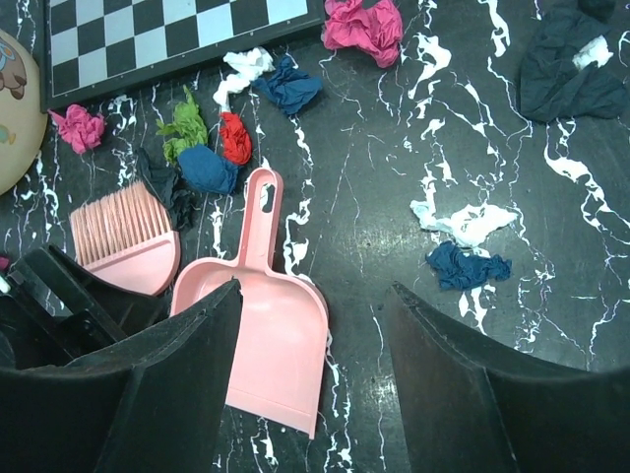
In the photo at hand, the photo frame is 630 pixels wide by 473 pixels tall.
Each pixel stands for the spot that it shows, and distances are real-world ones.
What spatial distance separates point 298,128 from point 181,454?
0.30 m

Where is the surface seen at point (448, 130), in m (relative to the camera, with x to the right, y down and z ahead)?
(0.107, -0.088, 0.309)

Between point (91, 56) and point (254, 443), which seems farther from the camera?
point (91, 56)

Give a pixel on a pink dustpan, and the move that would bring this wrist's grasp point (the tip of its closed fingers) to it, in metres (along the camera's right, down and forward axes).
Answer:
(266, 324), offset (-0.041, 0.052, 0.182)

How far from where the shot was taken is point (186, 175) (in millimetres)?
337

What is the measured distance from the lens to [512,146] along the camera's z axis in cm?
29.4

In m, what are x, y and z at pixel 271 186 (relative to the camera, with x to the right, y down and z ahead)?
(-0.035, -0.042, 0.305)

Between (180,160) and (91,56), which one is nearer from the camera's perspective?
(180,160)

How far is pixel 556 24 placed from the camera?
267mm

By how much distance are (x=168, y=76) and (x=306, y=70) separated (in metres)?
0.14

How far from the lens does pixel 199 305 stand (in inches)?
4.47

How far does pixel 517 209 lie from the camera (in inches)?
11.36

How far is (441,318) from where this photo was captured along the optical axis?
0.10 meters

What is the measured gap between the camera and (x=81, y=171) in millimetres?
408

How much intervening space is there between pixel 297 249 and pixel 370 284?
0.225ft

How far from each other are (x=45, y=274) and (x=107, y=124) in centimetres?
21.2

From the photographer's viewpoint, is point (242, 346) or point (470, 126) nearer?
point (470, 126)

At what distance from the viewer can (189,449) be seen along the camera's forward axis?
92 mm
